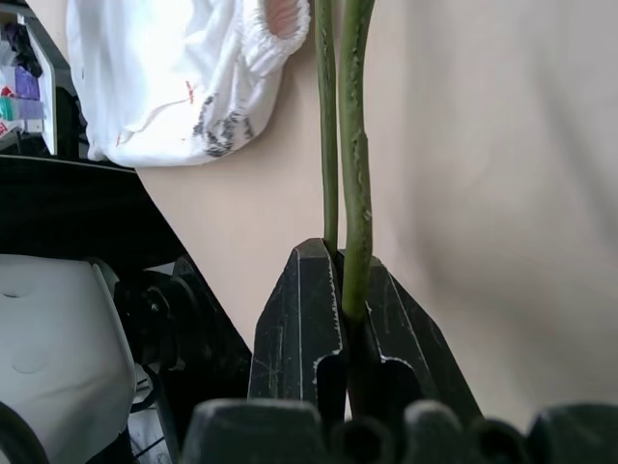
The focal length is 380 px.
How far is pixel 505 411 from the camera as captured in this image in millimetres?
102

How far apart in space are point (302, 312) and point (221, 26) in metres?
0.137

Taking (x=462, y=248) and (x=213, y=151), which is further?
(x=213, y=151)

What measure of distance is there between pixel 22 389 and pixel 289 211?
190 mm

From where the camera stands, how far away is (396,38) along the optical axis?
4.32 inches

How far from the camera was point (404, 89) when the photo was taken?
0.362 feet

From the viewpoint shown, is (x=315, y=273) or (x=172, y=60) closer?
(x=315, y=273)

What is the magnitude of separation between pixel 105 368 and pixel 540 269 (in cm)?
25.6

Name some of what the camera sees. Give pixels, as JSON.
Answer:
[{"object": "wire", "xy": [354, 145]}]

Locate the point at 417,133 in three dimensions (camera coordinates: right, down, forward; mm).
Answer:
(32, -27, 110)

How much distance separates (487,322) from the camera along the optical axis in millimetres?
103

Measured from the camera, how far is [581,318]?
3.41 inches

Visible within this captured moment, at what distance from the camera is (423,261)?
4.54 inches

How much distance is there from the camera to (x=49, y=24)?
38.9cm

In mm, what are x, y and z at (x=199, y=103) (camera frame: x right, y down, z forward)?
(-47, -55, 167)

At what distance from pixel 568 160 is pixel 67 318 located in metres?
0.281

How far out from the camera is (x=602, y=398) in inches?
3.42

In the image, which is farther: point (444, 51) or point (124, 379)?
point (124, 379)
